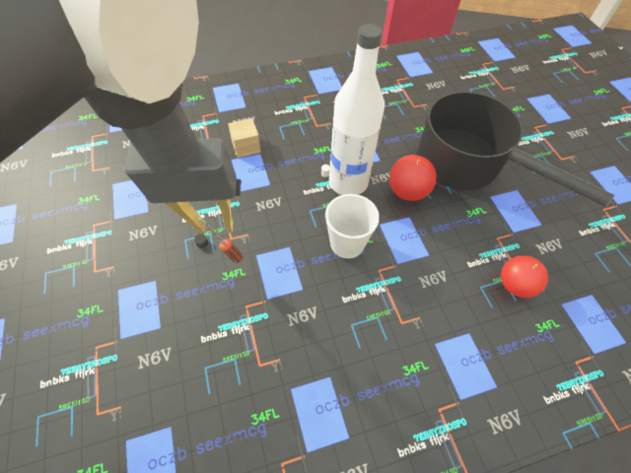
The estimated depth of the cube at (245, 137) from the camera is 29.8 inches.
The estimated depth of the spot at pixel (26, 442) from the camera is 20.6 inches.
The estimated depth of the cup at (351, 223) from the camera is 27.2 inches.
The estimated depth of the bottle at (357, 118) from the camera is 23.3 inches.
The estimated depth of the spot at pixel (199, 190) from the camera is 15.7 inches.
